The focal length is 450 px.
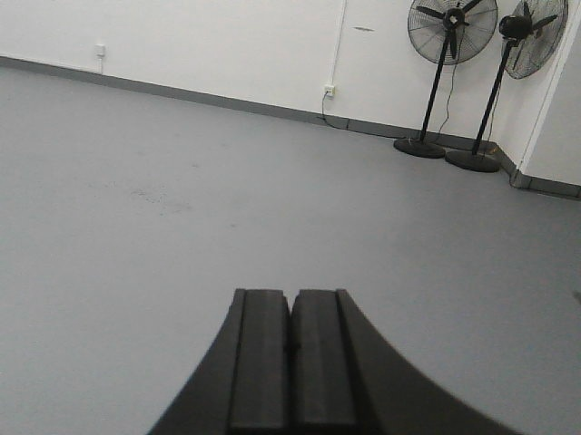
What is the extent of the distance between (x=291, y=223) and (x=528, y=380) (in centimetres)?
112.0

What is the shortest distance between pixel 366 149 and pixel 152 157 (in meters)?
1.515

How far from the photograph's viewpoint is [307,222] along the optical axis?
215.1 cm

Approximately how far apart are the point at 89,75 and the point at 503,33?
3.293 meters

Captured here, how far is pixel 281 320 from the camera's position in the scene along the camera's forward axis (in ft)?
0.418

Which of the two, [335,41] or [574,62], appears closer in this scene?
[574,62]

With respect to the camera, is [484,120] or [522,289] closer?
[522,289]

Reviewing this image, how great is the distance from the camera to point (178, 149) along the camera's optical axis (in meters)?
2.799

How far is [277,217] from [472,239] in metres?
0.965

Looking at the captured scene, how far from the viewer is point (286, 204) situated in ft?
7.558

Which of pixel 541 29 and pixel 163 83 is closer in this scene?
pixel 541 29

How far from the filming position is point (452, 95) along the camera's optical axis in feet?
11.265

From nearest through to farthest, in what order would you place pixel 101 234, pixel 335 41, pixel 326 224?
pixel 101 234 → pixel 326 224 → pixel 335 41

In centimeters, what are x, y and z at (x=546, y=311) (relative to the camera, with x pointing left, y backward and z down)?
(-99.9, -174.3, 41.2)

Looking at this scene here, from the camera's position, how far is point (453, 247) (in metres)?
2.112

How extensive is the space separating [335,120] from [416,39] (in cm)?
85.4

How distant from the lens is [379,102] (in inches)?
141.36

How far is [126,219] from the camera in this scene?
1958mm

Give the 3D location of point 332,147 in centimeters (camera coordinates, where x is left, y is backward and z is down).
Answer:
(-32.5, -325.0, -41.8)

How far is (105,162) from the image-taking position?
2.471 m

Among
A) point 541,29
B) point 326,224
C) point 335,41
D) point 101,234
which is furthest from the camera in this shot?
point 335,41

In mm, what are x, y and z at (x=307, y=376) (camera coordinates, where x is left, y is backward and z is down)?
(-5, -108, 41)

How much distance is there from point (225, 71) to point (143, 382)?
297.6cm
